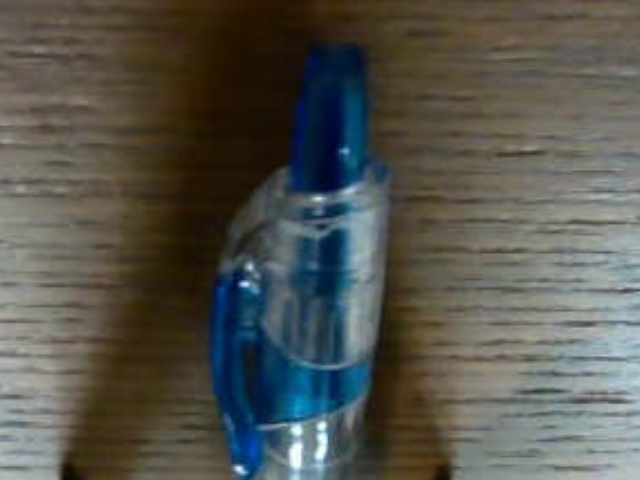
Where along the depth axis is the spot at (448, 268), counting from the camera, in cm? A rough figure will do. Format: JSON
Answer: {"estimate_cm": 7}
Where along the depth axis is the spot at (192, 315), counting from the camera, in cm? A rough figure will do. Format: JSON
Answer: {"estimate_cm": 8}
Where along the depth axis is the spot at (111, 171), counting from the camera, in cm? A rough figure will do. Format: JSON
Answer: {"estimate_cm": 7}
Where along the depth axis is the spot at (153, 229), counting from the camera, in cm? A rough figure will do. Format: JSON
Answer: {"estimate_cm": 7}
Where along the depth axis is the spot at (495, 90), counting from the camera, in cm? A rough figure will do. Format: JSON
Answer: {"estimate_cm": 6}
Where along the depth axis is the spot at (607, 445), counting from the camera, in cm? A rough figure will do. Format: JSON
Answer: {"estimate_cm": 9}
